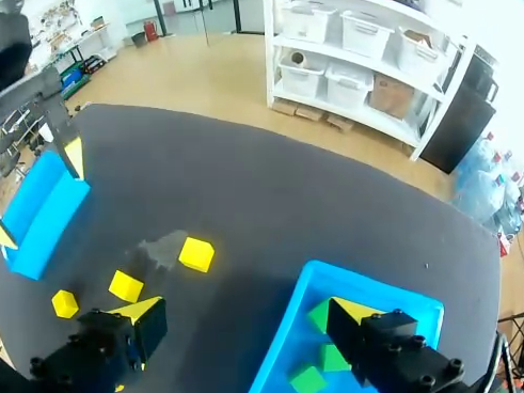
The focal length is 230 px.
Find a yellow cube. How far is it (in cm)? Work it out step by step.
Pixel: (196, 253)
Opposite edges: (181, 249), (210, 259)
Size in the image = √((210 − 181)² + (259 − 249)²) = 31 px
Actual size ≈ 3.7 cm
Distance from the camera = focal length × actual size ÷ size in the image = 230 × 3.7 ÷ 31 = 27.5 cm
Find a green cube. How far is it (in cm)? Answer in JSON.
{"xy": [307, 381], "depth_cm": 17.8}
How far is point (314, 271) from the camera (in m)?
0.199
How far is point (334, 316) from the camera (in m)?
0.095
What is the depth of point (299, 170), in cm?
33.3
